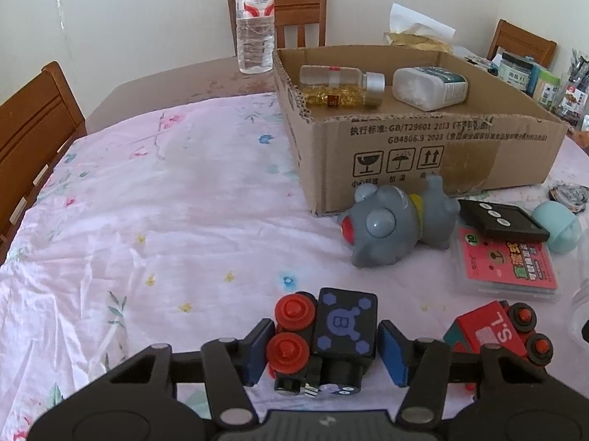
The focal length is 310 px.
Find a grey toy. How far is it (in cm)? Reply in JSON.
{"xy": [387, 220], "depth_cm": 17.2}
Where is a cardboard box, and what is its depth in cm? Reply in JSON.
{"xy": [494, 140], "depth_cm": 20.1}
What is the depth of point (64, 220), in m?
0.21
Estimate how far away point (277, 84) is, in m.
0.30
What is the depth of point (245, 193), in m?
0.23
